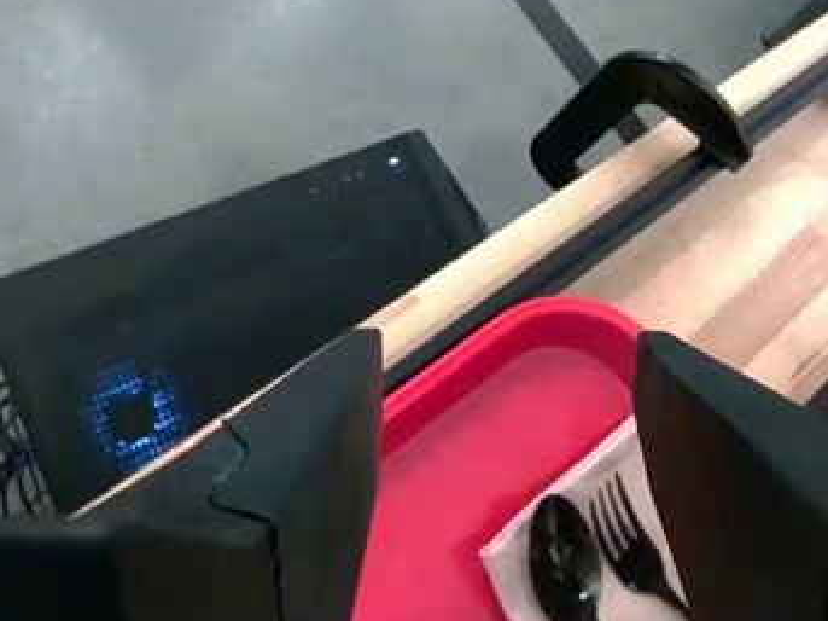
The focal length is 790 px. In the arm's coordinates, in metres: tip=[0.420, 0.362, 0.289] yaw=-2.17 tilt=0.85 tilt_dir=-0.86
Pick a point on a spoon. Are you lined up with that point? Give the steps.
Spoon: pixel (566, 554)
Spot straight below the gripper: (300, 544)
Error right in the picture ≈ 0.116 m
Error up in the picture ≈ -0.003 m
Picture right, in the arm's axes = (cos(yaw), sin(yaw)) = (cos(-2.17), sin(-2.17)) = (-0.564, -0.826)
Picture up, in the arm's axes = (-sin(yaw), cos(yaw)) = (0.826, -0.564)
Move = error right × picture right + error up × picture up = 0.116 × (-0.564, -0.826) + (-0.003) × (0.826, -0.564) = (-0.068, -0.094) m
New position = tip + move = (0.420, 0.362) + (-0.068, -0.094) = (0.352, 0.268) m
Length of the move = √((-0.068)² + (-0.094)²) = 0.116 m
Lined up (within 0.02 m)? 0.116 ≥ 0.02, so no
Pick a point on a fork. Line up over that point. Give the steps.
Fork: pixel (628, 547)
Spot straight below the gripper: (300, 544)
Error right in the picture ≈ 0.158 m
Error up in the picture ≈ 0.003 m
Picture right, in the arm's axes = (cos(yaw), sin(yaw)) = (cos(-2.17), sin(-2.17)) = (-0.564, -0.826)
Picture up, in the arm's axes = (-sin(yaw), cos(yaw)) = (0.826, -0.564)
Move = error right × picture right + error up × picture up = 0.158 × (-0.564, -0.826) + 0.003 × (0.826, -0.564) = (-0.087, -0.132) m
New position = tip + move = (0.420, 0.362) + (-0.087, -0.132) = (0.333, 0.230) m
Length of the move = √((-0.087)² + (-0.132)²) = 0.158 m
Lined up before moving (within 0.02 m)? 0.158 ≥ 0.02, so no
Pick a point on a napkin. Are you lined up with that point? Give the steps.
Napkin: pixel (640, 619)
Spot straight below the gripper: (300, 544)
Error right in the picture ≈ 0.163 m
Error up in the picture ≈ -0.029 m
Picture right, in the arm's axes = (cos(yaw), sin(yaw)) = (cos(-2.17), sin(-2.17)) = (-0.564, -0.826)
Picture up, in the arm's axes = (-sin(yaw), cos(yaw)) = (0.826, -0.564)
Move = error right × picture right + error up × picture up = 0.163 × (-0.564, -0.826) + (-0.029) × (0.826, -0.564) = (-0.116, -0.118) m
New position = tip + move = (0.420, 0.362) + (-0.116, -0.118) = (0.304, 0.244) m
Length of the move = √((-0.116)² + (-0.118)²) = 0.165 m
Lined up (within 0.02 m)? 0.165 ≥ 0.02, so no
